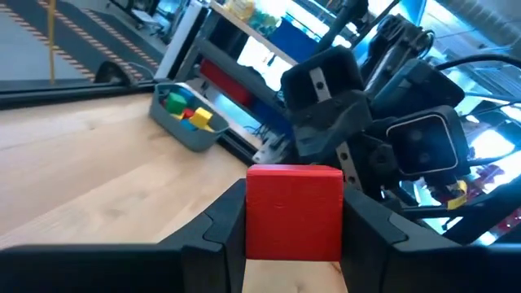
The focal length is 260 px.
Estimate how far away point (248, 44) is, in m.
2.496
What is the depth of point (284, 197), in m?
0.080
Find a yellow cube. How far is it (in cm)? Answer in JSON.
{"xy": [201, 117], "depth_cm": 52.9}
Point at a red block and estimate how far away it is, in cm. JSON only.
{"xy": [294, 192], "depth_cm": 8.0}
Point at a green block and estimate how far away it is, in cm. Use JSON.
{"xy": [176, 101], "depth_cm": 50.8}
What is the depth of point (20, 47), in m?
1.884
